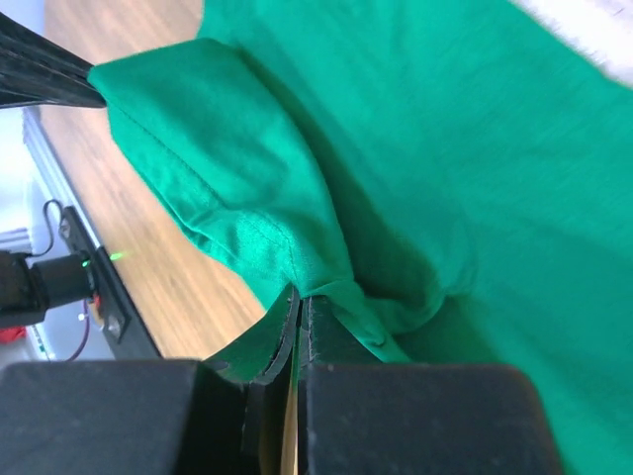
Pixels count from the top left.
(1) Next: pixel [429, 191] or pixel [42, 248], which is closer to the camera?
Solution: Pixel [429, 191].
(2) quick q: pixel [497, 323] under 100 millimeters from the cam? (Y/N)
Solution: N.
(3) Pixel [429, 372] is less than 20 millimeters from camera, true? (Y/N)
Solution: N.
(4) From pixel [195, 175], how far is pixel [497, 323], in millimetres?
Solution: 150 millimeters.
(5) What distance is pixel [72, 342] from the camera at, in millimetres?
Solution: 692 millimeters.
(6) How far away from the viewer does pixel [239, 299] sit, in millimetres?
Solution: 303 millimeters.
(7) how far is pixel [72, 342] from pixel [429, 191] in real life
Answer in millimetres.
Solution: 743 millimeters.
